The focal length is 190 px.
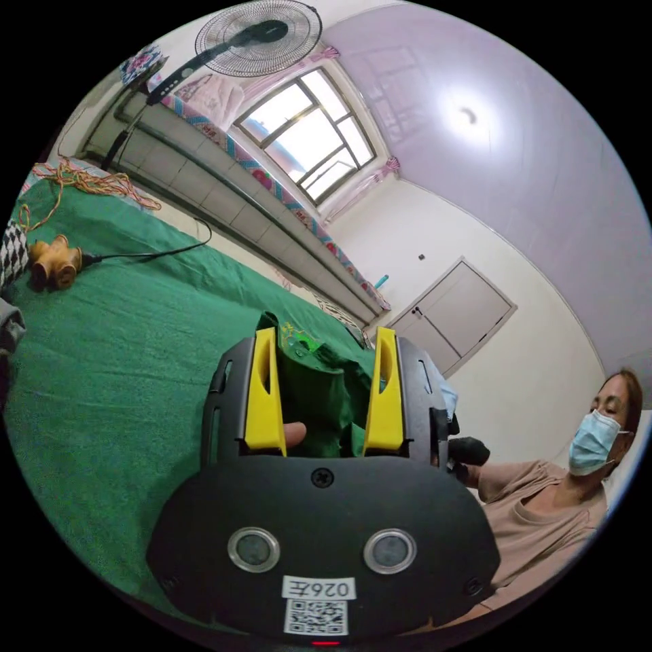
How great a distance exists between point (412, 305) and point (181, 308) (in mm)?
3093

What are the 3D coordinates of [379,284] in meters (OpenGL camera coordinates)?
(0.844, 0.791, -3.086)

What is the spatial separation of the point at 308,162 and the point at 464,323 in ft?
12.859

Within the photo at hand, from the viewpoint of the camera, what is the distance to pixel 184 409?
0.167 meters

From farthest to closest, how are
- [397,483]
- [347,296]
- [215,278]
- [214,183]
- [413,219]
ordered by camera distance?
[413,219] → [347,296] → [214,183] → [215,278] → [397,483]

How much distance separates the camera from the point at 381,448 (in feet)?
0.202

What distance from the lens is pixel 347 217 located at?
12.290 feet

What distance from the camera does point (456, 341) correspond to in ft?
8.143

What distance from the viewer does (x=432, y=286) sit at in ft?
9.164

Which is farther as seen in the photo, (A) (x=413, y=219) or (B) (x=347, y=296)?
(A) (x=413, y=219)

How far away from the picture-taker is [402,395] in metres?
0.077

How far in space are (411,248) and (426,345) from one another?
174.5 centimetres

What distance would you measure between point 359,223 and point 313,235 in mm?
2762

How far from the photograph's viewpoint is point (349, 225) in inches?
145.24

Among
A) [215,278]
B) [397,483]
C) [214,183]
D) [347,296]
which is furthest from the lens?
[347,296]

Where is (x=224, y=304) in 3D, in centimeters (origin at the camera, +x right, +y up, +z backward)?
(-23.6, 6.2, -39.2)

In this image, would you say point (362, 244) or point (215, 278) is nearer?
point (215, 278)

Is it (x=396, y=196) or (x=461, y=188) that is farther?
(x=396, y=196)

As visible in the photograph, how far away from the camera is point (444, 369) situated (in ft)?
8.134

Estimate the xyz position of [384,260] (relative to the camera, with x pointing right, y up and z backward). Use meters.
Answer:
(1.002, 1.302, -3.255)

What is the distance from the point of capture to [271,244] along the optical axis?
1298 mm

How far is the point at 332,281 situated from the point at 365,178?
9.597 ft

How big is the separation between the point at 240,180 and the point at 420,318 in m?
2.854
